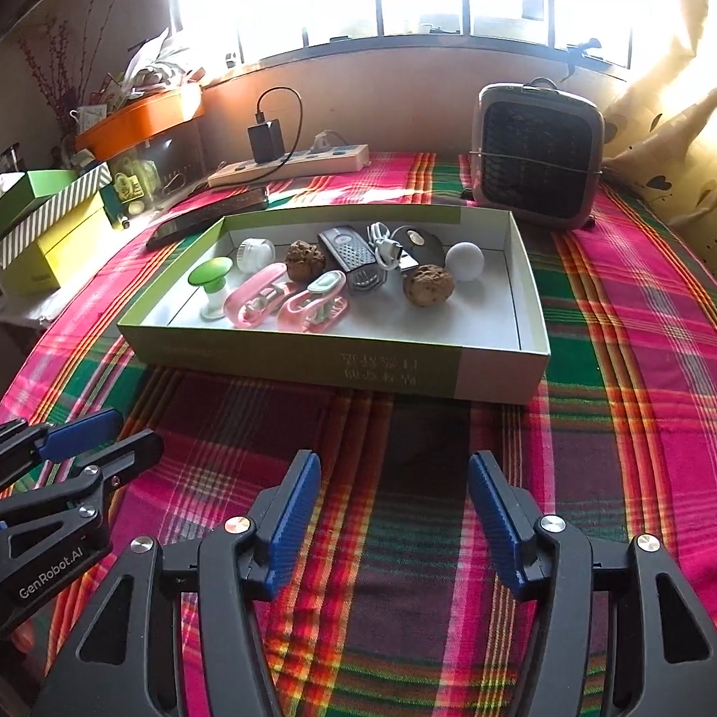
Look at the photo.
the brown ball at [428, 286] real width - 2.7 centimeters.
the green box at [376, 339] distance from viewpoint - 13.7 centimeters.
the power strip at [349, 158] vs the brown ball at [428, 286] nearer camera - The brown ball.
